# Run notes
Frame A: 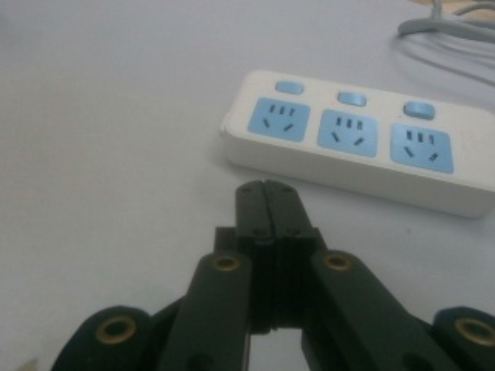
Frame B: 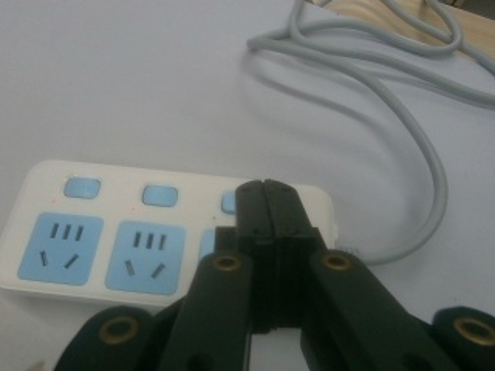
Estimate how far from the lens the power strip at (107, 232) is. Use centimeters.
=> Close to 16.4cm.
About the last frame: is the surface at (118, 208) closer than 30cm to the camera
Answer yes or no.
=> yes
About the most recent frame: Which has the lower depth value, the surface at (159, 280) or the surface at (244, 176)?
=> Pretty sure it's the surface at (159, 280).
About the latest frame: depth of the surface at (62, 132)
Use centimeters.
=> The depth is 22.1cm.
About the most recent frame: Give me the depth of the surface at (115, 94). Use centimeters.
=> 23.8cm.
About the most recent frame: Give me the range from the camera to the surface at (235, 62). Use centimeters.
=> The camera is 26.0cm from the surface at (235, 62).
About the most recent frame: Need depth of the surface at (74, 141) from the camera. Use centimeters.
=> Its depth is about 21.9cm.
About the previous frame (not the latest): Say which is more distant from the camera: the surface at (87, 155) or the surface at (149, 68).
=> The surface at (149, 68) is more distant.
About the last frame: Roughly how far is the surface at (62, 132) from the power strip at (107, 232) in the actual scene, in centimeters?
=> Somewhere around 10.0cm.
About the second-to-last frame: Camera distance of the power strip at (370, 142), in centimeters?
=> It's roughly 19.9cm from the lens.
